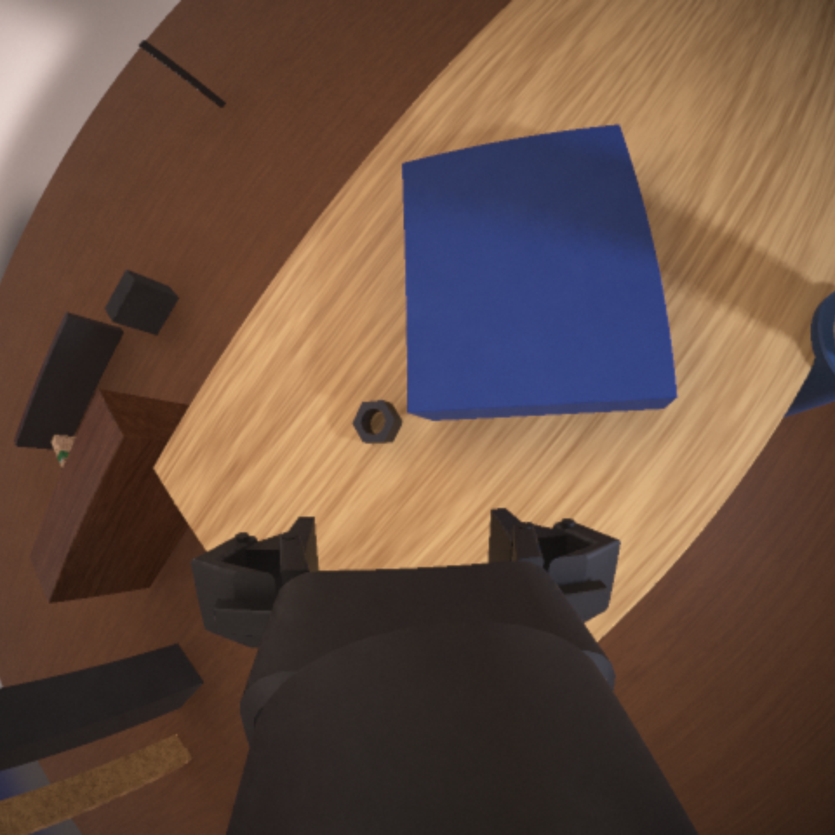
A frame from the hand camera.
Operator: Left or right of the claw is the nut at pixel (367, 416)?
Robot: left
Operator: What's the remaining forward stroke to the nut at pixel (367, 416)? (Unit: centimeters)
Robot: 28.7 cm
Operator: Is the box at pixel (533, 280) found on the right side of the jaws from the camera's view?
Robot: yes
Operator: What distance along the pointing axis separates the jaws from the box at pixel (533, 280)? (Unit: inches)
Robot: 7.7 in
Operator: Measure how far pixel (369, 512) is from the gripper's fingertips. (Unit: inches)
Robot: 11.3 in
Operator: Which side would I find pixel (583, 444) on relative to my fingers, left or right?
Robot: right
